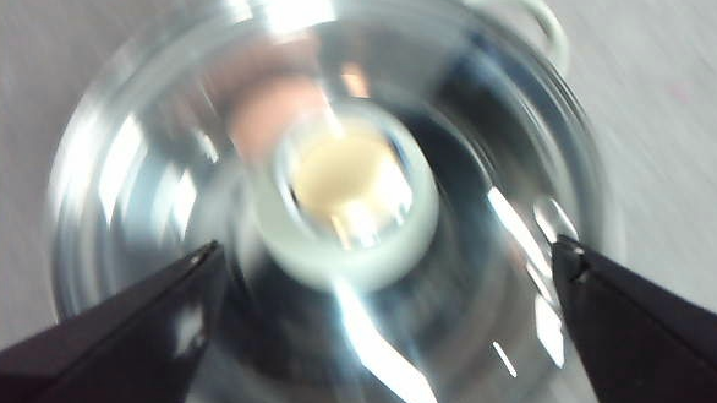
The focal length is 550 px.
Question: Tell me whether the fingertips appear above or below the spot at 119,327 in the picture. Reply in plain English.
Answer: The fingertips appear above the spot at 119,327 in the picture.

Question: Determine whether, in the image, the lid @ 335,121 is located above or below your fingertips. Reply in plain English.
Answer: In the image, the lid @ 335,121 is above the fingertips.

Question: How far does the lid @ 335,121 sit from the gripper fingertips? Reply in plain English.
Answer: approx 9.2 cm

